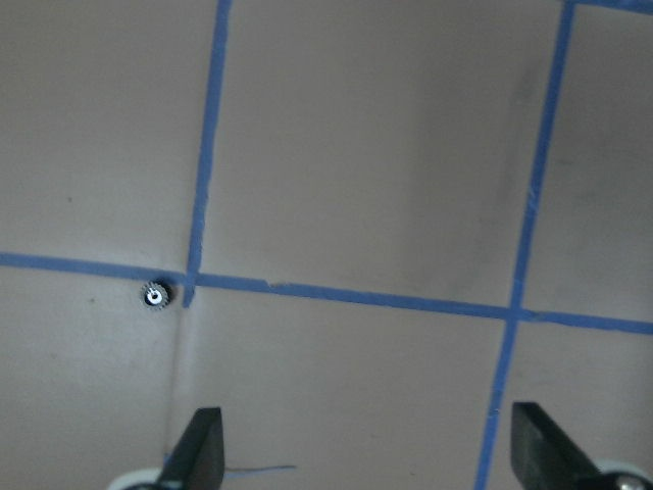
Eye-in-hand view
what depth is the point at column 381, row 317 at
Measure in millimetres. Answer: 363 millimetres
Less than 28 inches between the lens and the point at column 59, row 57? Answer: yes
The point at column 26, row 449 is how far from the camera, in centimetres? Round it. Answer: 36 centimetres
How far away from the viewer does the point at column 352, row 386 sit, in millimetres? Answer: 369 millimetres
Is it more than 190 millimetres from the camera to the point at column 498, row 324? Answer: yes
